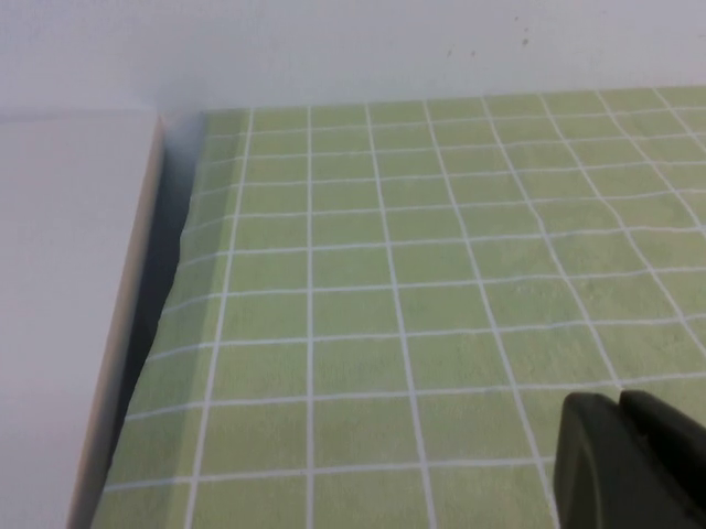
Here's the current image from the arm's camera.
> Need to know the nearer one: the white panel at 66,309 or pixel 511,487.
pixel 511,487
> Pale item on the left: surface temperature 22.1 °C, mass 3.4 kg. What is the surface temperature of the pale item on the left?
Its surface temperature is 22.1 °C.
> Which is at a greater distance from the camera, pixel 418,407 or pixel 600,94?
pixel 600,94
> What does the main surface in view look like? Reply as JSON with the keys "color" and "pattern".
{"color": "green", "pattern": "grid of white lines"}
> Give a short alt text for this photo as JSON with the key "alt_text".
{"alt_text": "An empty green surface with a white grid, a pale panel on the left and a dark gripper part at the lower right"}
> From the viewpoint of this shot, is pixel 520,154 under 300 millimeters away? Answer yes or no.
No
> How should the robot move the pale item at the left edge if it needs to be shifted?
Push it gently and slowly sideways, checking first that it isn't fixed in place.
